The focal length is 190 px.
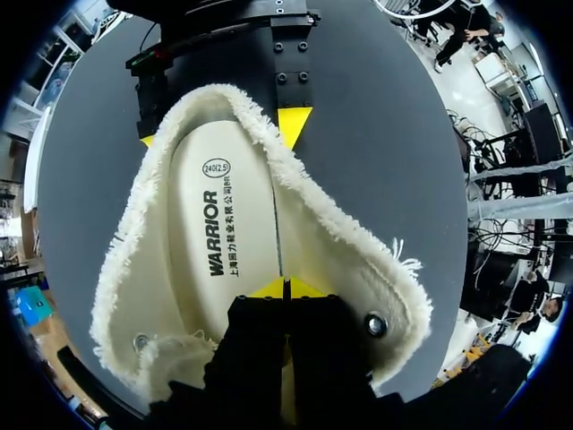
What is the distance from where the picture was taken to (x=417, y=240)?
0.455ft

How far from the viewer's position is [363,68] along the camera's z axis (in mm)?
139

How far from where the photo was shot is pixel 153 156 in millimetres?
72

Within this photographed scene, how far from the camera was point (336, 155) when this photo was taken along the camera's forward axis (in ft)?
0.438

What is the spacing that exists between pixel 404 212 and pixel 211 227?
14.5 cm

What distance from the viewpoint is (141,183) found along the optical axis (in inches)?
2.59

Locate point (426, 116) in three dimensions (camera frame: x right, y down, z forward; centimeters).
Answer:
(14.9, -10.2, 14.4)

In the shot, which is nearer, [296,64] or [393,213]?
[296,64]

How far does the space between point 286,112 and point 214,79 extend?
9.1cm

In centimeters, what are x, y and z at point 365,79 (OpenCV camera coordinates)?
(7.4, -12.6, 13.9)

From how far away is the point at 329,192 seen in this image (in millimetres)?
132

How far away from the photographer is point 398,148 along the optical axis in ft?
0.456

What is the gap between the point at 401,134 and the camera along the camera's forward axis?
14.0 cm

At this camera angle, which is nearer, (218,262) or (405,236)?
(218,262)

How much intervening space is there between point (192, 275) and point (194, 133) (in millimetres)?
83

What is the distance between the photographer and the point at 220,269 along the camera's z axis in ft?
0.316

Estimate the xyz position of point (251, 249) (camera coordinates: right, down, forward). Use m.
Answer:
(-0.020, 0.021, 0.100)

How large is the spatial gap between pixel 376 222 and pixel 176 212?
13.7cm

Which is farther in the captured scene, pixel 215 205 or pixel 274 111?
pixel 274 111

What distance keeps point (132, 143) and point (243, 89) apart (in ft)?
0.366

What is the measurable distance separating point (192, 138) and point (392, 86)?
18.9 centimetres
